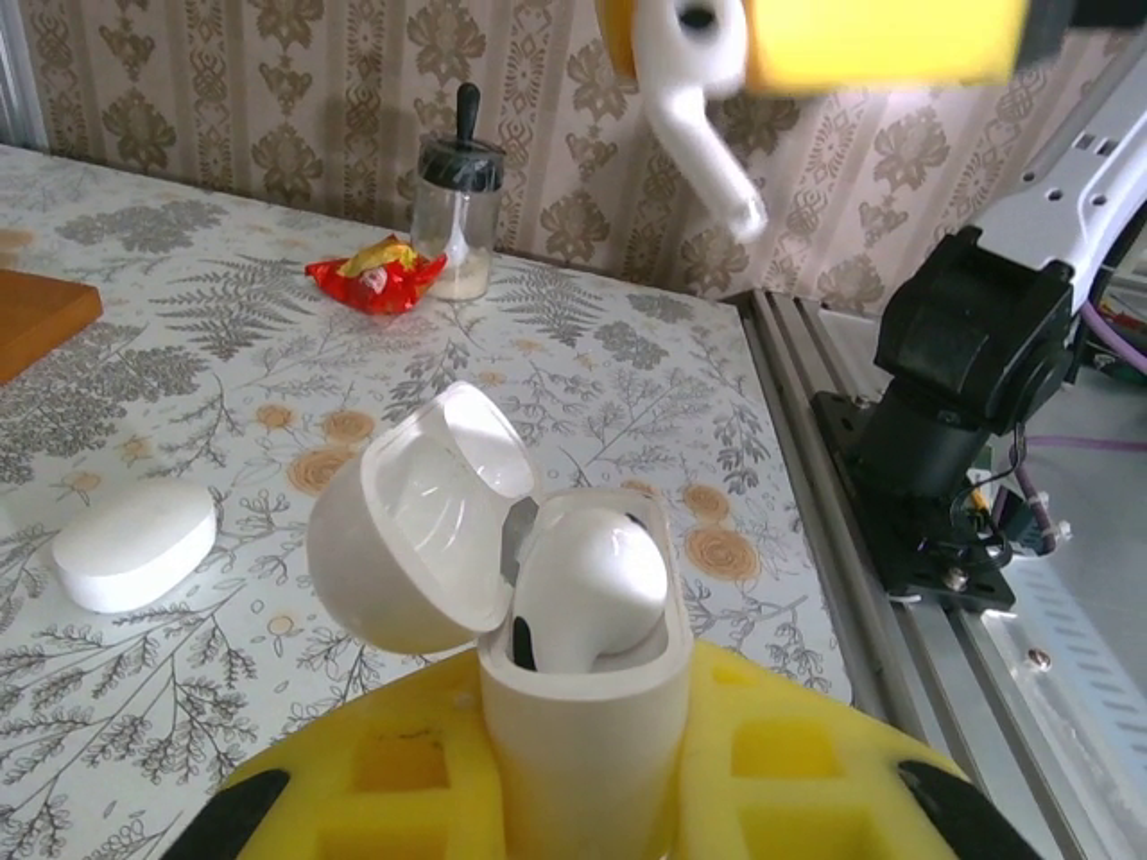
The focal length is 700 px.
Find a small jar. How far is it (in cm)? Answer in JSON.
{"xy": [459, 169], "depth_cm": 48.3}
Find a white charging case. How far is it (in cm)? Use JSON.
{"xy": [137, 541], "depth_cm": 25.9}
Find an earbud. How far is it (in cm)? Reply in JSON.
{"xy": [592, 592], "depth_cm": 6.7}
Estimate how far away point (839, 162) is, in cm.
63.1
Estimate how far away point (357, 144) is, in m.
0.651
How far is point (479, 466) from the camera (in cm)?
8.6
